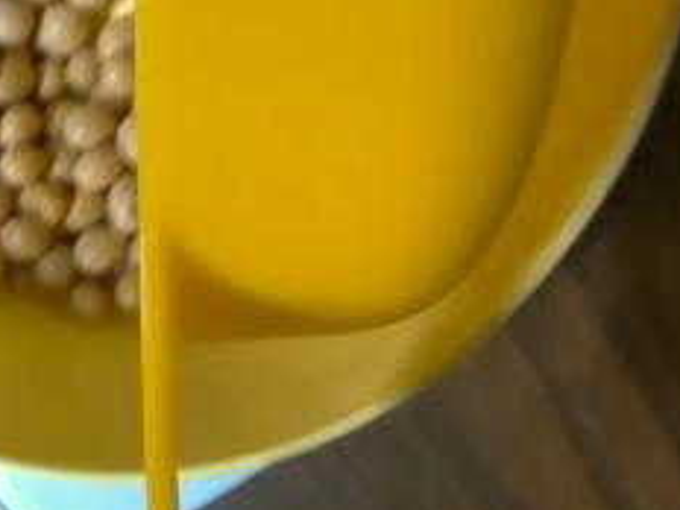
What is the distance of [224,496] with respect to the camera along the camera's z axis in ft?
0.63

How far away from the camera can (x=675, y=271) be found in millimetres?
182

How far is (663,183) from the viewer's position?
0.18 meters

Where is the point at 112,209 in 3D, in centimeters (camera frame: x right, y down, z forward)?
(-3.9, -0.8, 16.2)

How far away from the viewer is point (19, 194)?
0.16 meters

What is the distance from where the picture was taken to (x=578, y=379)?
0.610ft

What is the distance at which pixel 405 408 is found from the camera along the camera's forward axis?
0.617 ft

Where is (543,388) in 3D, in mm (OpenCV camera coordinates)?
(37, 25, 187)

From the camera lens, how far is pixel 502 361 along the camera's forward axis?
0.19 meters

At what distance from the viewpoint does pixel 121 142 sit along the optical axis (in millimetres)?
162

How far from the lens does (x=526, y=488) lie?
19.0 centimetres
